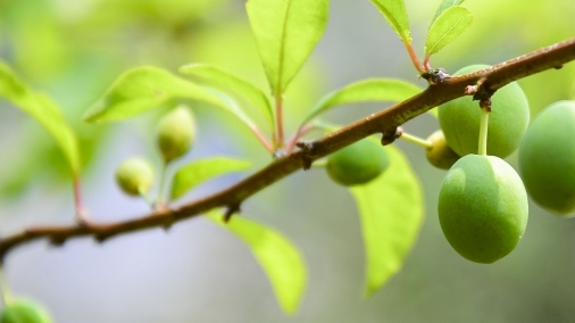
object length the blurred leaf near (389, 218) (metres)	0.032
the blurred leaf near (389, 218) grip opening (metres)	0.013
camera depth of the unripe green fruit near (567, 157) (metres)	0.231
